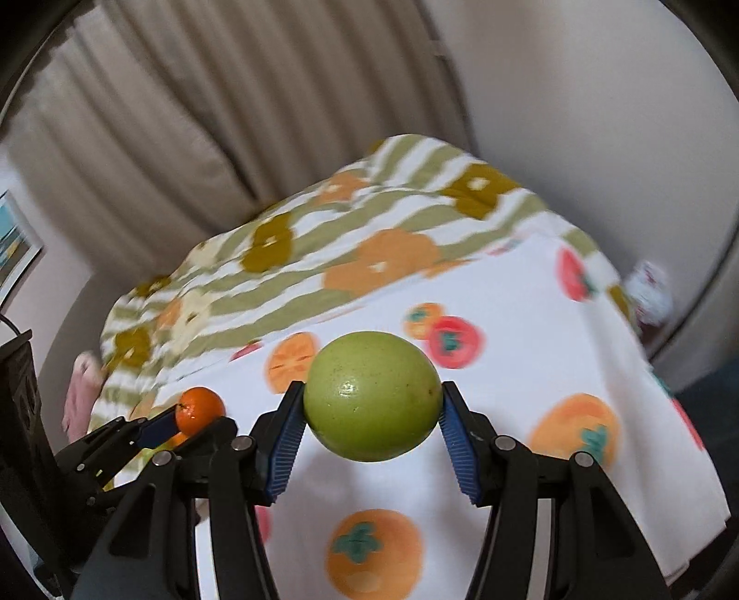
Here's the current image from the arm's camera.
(1) Out of point 479,193 and point 505,249, which one is the farther away?
A) point 505,249
B) point 479,193
Solution: B
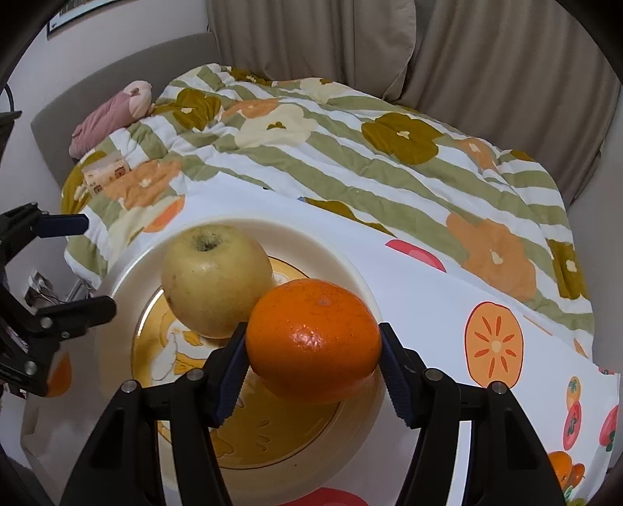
(2) Out of point 217,151 and point 458,183, which one is the farther away?
A) point 217,151
B) point 458,183
Solution: A
